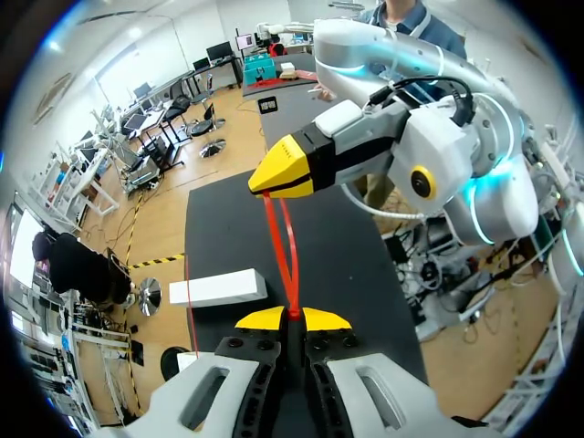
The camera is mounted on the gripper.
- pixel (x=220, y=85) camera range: 3.41 m
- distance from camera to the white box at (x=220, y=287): 0.45 m
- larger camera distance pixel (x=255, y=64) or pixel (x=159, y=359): pixel (x=255, y=64)
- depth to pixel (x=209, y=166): 2.06 m
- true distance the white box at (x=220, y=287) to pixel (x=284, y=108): 1.58 m
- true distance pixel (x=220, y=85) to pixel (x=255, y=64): 2.94 m
